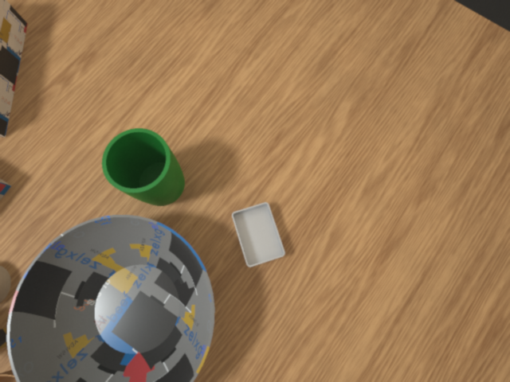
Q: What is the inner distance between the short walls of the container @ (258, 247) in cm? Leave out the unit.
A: 6.8
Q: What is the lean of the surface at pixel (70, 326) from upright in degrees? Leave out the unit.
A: 40
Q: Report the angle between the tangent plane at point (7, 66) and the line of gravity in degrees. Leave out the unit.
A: 0
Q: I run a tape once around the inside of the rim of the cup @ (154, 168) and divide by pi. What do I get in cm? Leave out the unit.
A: 6.4
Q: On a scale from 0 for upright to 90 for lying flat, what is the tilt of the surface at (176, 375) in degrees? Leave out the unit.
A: 33
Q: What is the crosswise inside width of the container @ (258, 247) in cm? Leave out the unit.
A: 4.6
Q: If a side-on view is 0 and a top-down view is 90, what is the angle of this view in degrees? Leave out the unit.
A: 76
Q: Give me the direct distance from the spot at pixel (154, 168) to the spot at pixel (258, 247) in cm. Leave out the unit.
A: 17.5
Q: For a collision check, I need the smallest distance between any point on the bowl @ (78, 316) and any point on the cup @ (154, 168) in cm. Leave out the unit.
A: 2.0
